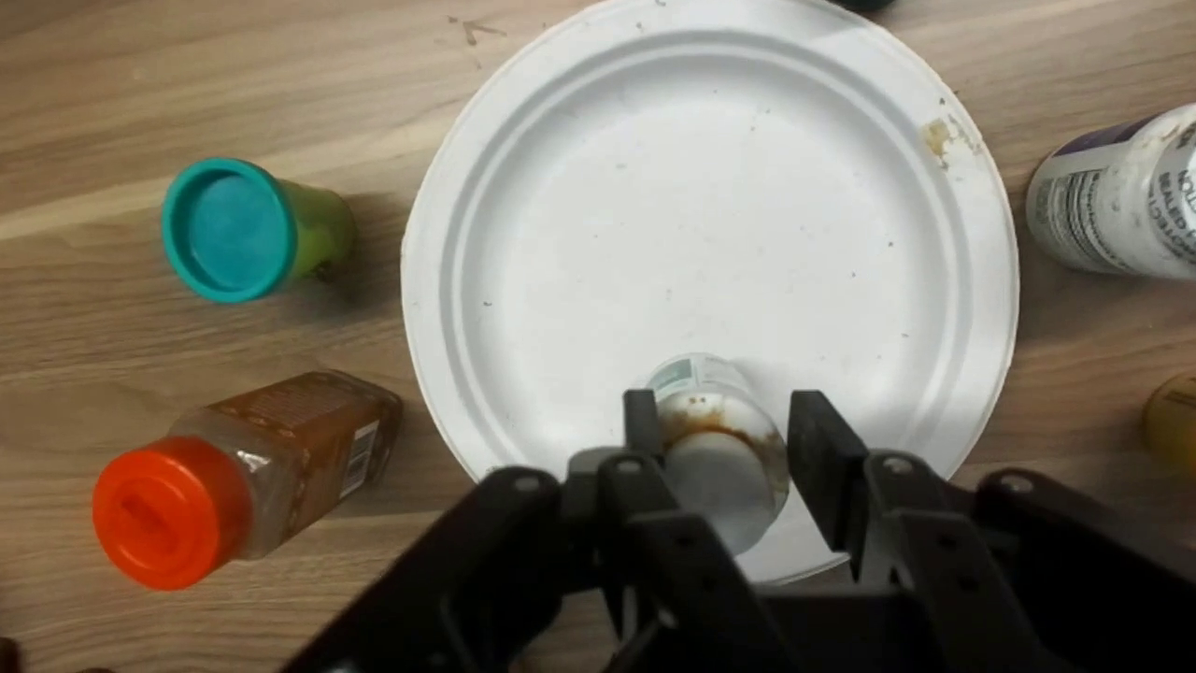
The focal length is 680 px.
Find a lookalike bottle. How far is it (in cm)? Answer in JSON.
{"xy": [206, 496], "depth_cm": 19.6}
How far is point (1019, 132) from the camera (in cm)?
23.4
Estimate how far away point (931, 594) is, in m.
0.09
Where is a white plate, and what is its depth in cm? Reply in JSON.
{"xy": [712, 188], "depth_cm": 25.5}
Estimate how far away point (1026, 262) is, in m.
0.24
